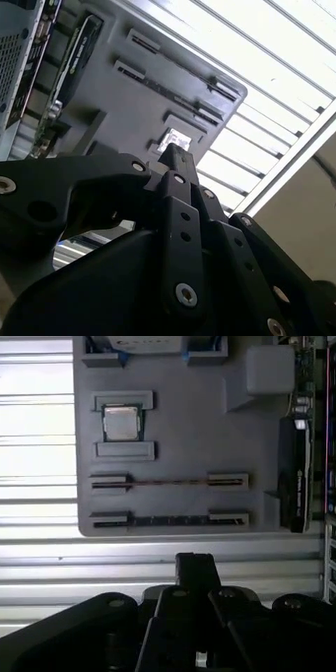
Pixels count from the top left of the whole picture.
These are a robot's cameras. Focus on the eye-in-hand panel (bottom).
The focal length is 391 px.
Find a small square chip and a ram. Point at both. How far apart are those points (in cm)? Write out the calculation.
Small square chip: at (119, 425), depth ≈ 35.8 cm
Ram: at (169, 517), depth ≈ 36.9 cm
Offset across the image ≈ 9.8 cm
Depth offset = 36.9 - 35.8 = 1.1 cm
Total distance = √(offset across the image² + depth offset²) = √(9.8² + 1.1²) = 9.9 cm
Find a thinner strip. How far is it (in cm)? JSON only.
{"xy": [169, 481], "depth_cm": 36.6}
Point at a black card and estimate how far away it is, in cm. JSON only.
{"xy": [295, 479], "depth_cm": 30.1}
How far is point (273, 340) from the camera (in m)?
0.330
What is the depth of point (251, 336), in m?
0.367
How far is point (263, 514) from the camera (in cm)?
37.3
